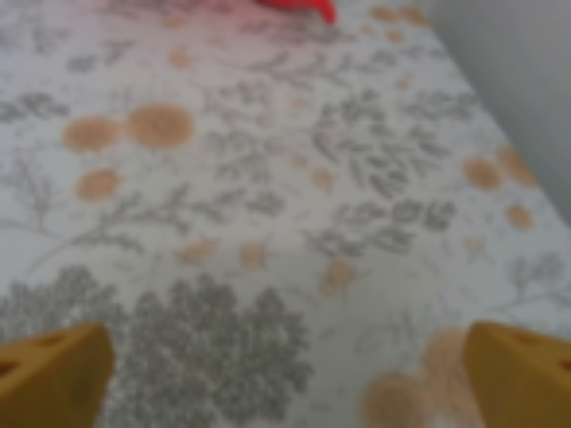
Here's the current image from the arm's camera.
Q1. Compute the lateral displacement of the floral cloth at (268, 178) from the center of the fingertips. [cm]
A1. Left: 1.1 cm.

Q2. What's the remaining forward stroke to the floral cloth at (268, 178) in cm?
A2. 13.1 cm.

